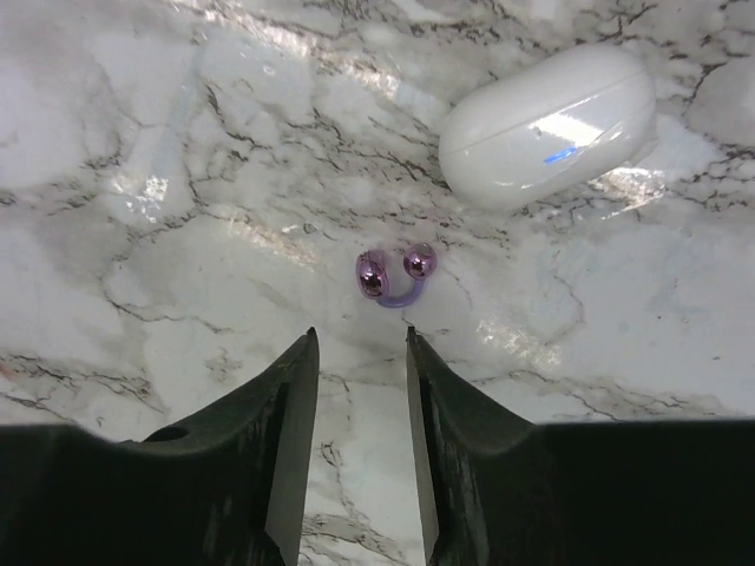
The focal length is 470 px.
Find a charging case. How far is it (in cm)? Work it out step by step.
Location: (538, 132)
Edge pixels: (443, 175), (652, 81)
Size in pixels = sqrt((652 - 443)^2 + (175 - 81)^2) = 229 px
True size ≈ 6.6 cm
Distance = focal length * true size / size in pixels = 470 * 6.6 / 229 = 13.5 cm
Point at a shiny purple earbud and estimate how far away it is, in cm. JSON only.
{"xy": [420, 260], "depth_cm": 17.4}
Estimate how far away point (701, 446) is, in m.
0.03
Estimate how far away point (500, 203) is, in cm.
15.0
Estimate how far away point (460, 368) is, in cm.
18.9
